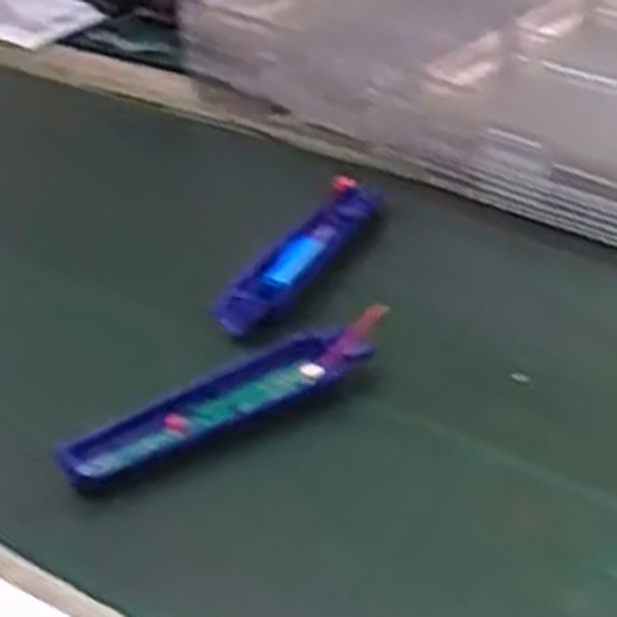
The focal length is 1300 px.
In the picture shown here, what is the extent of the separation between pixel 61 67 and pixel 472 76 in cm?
40.1

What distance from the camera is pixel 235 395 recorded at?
67.3cm

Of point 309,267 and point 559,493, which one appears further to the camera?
point 309,267

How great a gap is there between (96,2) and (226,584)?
70.4 centimetres

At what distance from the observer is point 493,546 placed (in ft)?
2.048

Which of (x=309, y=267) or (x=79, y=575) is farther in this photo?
(x=309, y=267)

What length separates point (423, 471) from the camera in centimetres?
65.8

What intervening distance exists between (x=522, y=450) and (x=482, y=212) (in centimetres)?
22.3

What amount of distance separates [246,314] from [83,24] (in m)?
0.527

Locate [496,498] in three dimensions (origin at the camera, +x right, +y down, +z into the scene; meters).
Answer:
(0.093, 0.094, 0.638)

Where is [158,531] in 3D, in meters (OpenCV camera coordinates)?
(-0.077, 0.115, 0.674)

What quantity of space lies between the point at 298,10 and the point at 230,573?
49.4 centimetres

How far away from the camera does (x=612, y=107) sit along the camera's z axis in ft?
3.036

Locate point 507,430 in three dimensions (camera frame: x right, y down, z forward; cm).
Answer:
(10.2, 6.3, 66.3)

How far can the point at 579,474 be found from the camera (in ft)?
2.101

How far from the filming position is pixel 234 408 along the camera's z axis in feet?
2.186

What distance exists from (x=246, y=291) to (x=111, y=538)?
6.52 inches

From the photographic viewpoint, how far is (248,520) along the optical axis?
26.36 inches

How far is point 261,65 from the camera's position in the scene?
3.132 feet

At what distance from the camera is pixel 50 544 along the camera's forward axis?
2.220ft
